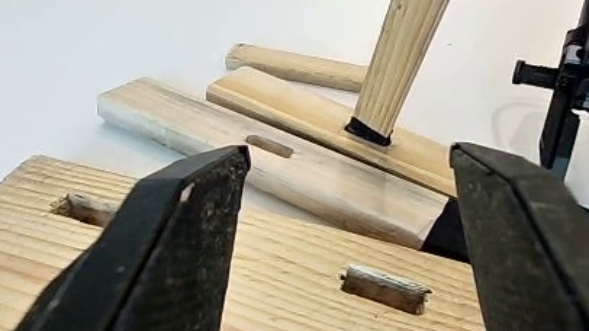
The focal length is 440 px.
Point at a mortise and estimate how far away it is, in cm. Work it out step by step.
Pixel: (399, 292)
Edge pixels: (343, 274), (425, 302)
Apparent size = √((425 − 343)² + (302 − 274)²) = 87 px
Physical size ≈ 3.8 cm
Depth = focal length × physical size ÷ apparent size = 440 × 3.8 ÷ 87 = 19.2 cm
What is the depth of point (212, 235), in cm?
8.0
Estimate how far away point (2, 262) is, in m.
0.18
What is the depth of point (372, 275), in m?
0.20
